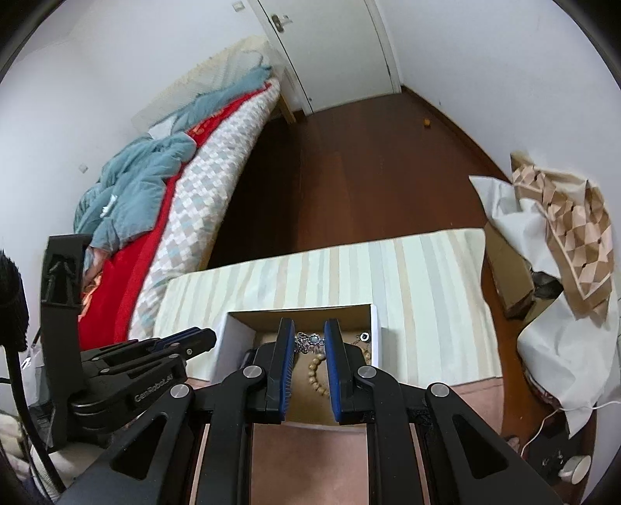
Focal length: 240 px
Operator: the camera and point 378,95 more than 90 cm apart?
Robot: Yep
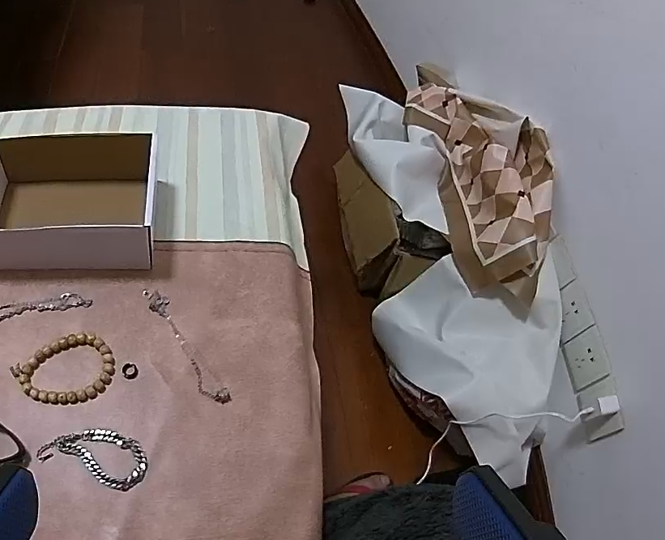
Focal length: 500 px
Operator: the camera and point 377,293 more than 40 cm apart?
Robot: Yep
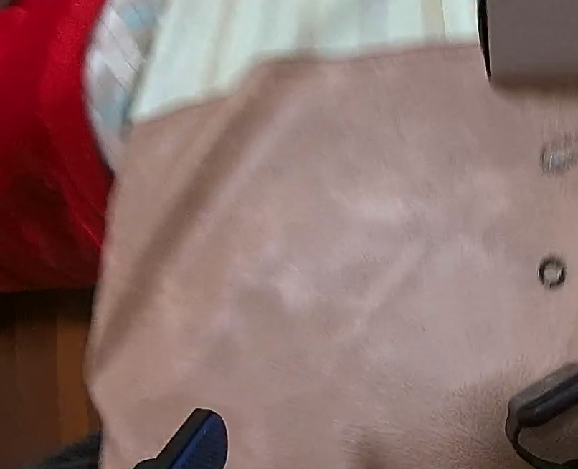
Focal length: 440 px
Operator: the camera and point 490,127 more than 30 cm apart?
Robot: Nope
